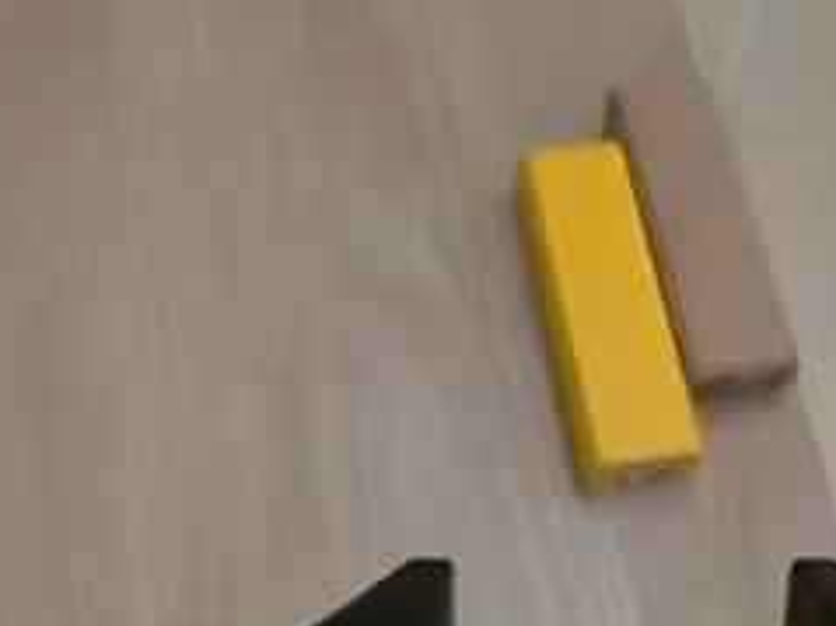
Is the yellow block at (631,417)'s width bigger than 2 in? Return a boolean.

False

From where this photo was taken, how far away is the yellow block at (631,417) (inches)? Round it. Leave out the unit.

9

